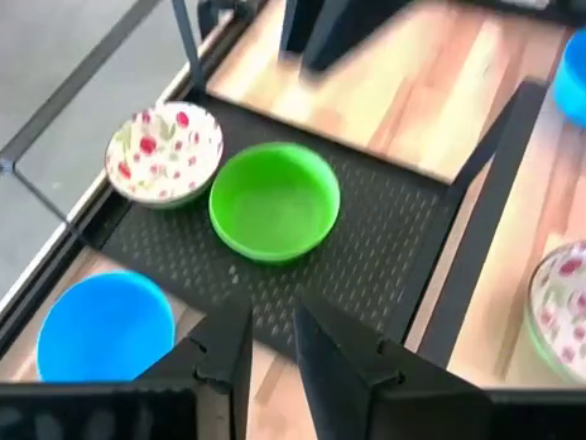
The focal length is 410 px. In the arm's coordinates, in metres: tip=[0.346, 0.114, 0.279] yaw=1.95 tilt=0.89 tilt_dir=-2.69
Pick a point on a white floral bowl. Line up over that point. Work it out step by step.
White floral bowl: pixel (164, 153)
Going straight down, the gripper lands at: (279, 420)
Error right in the image ≈ -0.109 m
Error up in the image ≈ 0.264 m
Image right, in the arm's axes = (cos(yaw), sin(yaw)) = (cos(1.95), sin(1.95)) = (-0.370, 0.929)
Image up, in the arm's axes = (-sin(yaw), cos(yaw)) = (-0.929, -0.370)
Move = error right × image right + error up × image up = -0.109 × (-0.370, 0.929) + 0.264 × (-0.929, -0.370) = (-0.205, -0.199) m
New position = tip + move = (0.346, 0.114) + (-0.205, -0.199) = (0.141, -0.085) m
Length of the move = √((-0.205)² + (-0.199)²) = 0.286 m
Lined up before the move (within 0.02 m)? 0.286 ≥ 0.02, so no
